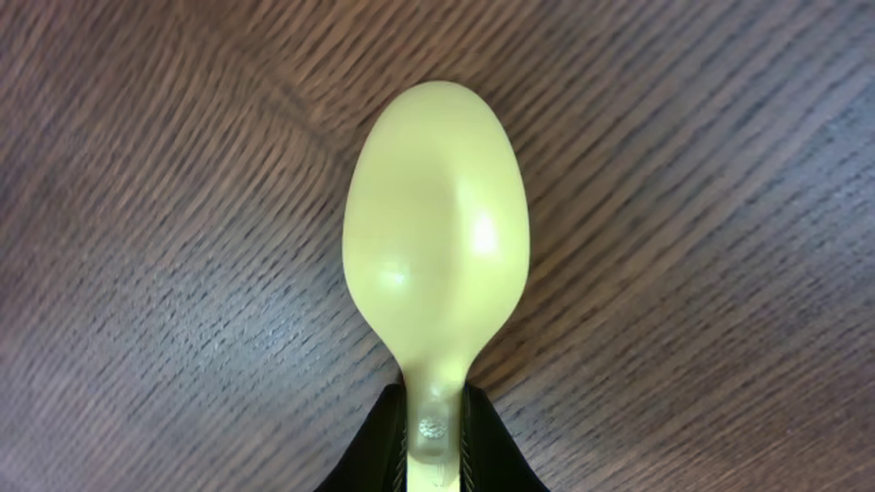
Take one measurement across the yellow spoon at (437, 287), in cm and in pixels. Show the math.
Real size ≈ 3.4 cm
Endpoints: (349, 287), (522, 287)
Size in the image = 522 - 349 = 173 px
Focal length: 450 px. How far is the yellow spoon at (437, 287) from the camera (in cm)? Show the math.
Distance = focal length * real size / size in the image = 450 * 3.4 / 173 = 8.8 cm
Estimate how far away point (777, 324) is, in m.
0.087
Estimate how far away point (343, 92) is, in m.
0.082
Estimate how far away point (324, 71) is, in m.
0.081
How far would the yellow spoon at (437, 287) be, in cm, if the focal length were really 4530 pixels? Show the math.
Distance = focal length * real size / size in the image = 4530 * 3.4 / 173 = 89.0 cm
